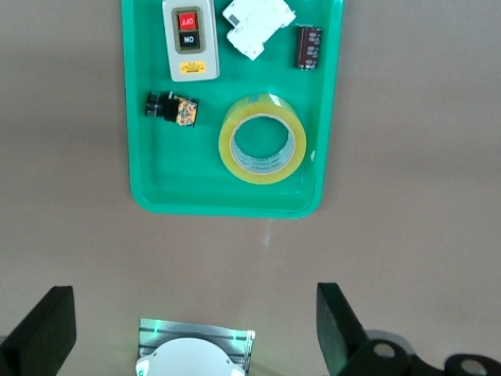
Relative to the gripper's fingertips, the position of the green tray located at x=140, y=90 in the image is higher.
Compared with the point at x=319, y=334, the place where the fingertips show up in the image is higher.
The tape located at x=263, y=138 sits 0.413 m from the gripper's fingertips.
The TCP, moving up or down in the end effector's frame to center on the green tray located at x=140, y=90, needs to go 0.090 m up.
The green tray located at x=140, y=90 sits 0.397 m from the gripper's fingertips.
